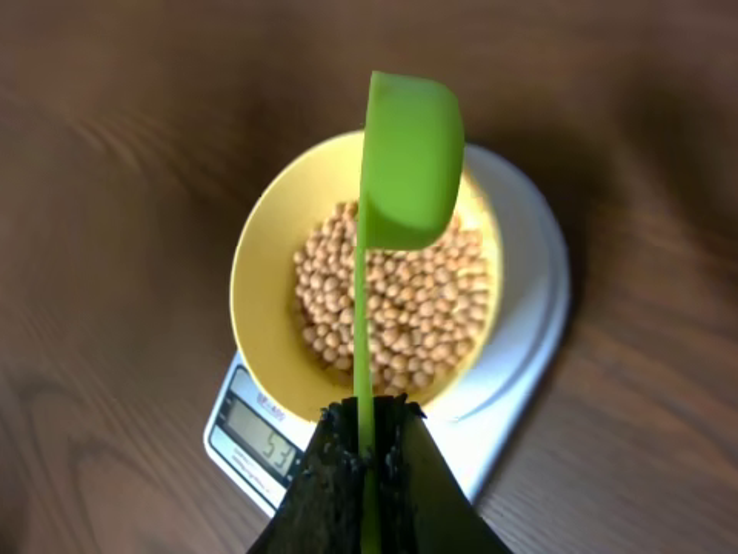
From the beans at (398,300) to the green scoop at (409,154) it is 0.11 m.
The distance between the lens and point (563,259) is 0.22 m.
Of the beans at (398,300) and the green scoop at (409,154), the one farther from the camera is the beans.
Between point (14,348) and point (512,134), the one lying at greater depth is point (14,348).
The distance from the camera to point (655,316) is 0.22 m.
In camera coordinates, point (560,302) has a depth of 0.22 m.
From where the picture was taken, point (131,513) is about 0.34 m away.
